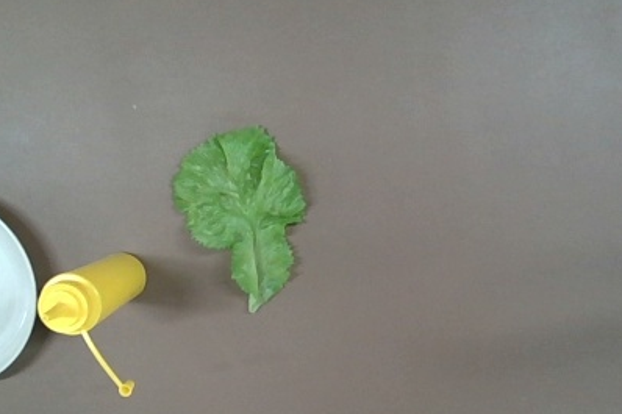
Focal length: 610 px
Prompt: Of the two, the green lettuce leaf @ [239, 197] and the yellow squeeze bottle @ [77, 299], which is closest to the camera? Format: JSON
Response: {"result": "yellow squeeze bottle"}

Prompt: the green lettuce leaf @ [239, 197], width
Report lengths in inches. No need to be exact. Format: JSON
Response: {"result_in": 4}

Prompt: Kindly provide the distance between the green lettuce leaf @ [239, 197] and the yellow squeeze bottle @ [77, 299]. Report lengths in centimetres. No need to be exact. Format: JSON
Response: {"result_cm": 18}

